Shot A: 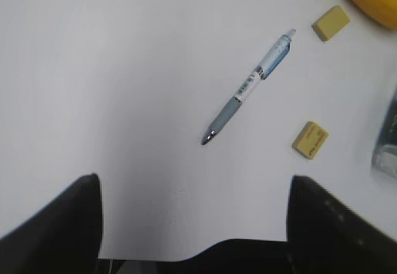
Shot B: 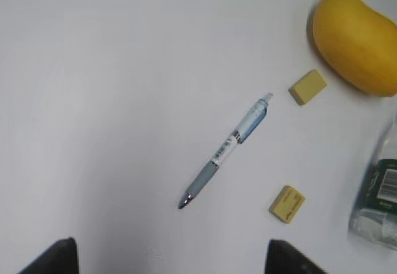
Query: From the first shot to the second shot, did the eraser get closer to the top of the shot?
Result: no
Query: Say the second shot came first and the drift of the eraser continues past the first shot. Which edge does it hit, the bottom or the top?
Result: the top
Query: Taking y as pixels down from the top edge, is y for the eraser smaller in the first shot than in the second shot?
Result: yes
